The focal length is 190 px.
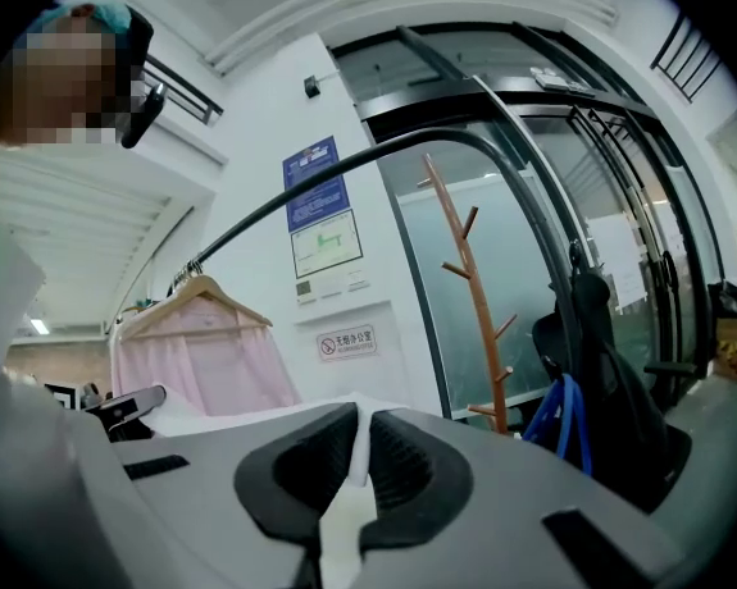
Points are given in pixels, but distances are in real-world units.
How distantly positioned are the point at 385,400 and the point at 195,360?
0.626 metres

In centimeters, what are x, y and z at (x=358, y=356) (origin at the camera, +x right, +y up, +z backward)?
(-3.8, -23.8, -71.7)

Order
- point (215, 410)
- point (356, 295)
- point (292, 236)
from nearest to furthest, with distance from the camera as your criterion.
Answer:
point (215, 410) < point (356, 295) < point (292, 236)

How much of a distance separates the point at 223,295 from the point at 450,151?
1.460 metres

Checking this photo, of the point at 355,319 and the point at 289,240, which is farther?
the point at 289,240

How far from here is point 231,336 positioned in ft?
1.558

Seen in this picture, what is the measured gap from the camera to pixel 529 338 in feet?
2.728

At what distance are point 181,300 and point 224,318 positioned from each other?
0.448 ft

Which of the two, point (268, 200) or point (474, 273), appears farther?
point (268, 200)

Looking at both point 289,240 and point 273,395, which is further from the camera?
point 289,240

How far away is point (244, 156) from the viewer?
1017 millimetres

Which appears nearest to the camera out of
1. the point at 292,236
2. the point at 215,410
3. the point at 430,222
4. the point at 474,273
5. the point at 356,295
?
the point at 215,410

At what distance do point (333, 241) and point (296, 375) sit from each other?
599 mm

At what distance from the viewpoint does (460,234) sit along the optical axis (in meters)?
0.502

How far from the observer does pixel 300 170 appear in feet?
2.726

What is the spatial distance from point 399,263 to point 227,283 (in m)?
0.909

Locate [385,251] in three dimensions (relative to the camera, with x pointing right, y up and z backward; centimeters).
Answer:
(6.0, 15.4, -68.9)

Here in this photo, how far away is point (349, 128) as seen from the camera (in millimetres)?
792

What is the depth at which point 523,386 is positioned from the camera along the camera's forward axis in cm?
81.2

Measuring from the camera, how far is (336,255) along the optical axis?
2.406 ft

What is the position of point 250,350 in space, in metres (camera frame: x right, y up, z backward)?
(-0.354, -0.165, -0.511)

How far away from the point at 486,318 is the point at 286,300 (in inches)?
28.79

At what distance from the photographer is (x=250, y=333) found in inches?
20.87
